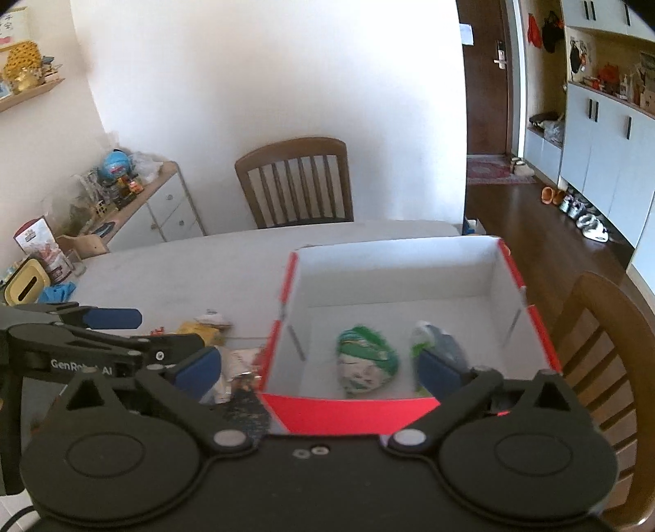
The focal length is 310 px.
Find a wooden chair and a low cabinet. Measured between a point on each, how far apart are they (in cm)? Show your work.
Wooden chair: pixel (295, 184), depth ≈ 123.1 cm
Low cabinet: pixel (164, 205), depth ≈ 113.1 cm
Gap across the image ≈ 55.5 cm
Depth gap = 123.1 - 113.1 = 10.0 cm
Distance = √(gap across the image² + depth gap²) = √(55.5² + 10.0²) = 56.4 cm
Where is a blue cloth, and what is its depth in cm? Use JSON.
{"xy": [59, 291], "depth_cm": 62.3}
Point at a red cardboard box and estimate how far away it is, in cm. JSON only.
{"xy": [348, 405], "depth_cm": 23.9}
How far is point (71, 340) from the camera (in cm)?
11.9
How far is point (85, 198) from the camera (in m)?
0.93
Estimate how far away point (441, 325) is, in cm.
39.4
